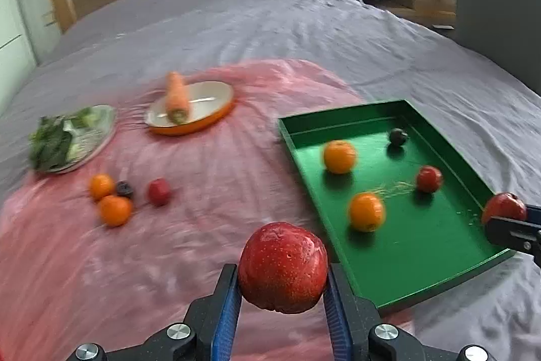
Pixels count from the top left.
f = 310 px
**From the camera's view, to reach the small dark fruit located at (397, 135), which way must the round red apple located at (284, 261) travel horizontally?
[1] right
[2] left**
1

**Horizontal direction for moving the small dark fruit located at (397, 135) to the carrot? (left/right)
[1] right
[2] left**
2

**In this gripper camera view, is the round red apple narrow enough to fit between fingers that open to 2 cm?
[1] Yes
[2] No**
2

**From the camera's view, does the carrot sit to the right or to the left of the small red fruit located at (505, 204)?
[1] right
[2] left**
2

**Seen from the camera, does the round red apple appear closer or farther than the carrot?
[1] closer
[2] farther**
1

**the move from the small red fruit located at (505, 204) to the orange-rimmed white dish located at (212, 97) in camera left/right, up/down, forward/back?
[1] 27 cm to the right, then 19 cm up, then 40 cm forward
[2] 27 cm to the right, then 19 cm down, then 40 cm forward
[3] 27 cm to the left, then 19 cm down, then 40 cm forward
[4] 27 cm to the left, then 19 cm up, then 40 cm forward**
4

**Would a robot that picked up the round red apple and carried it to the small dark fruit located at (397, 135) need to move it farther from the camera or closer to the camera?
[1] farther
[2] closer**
1

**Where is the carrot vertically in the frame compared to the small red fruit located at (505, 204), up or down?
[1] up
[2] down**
1

